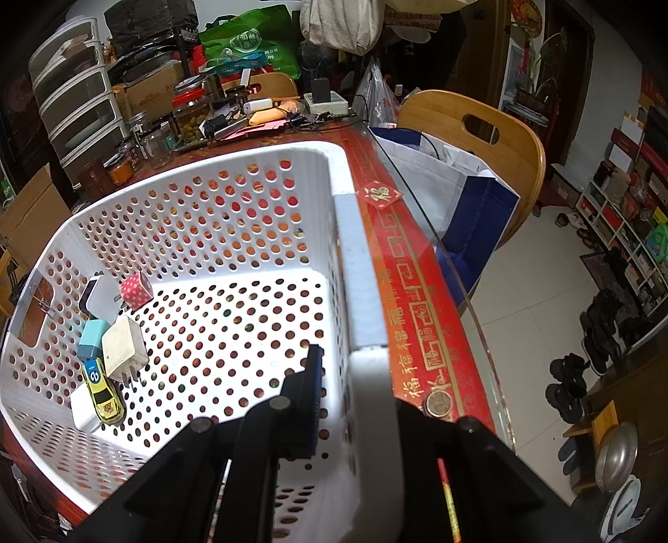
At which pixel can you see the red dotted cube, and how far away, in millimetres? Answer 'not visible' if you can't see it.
(136, 288), 207 mm
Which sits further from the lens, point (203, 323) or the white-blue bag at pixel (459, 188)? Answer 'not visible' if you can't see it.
white-blue bag at pixel (459, 188)
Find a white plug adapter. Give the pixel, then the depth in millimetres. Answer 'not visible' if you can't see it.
(124, 347), 171 mm
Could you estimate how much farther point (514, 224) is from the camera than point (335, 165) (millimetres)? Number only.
244
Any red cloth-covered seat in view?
No.
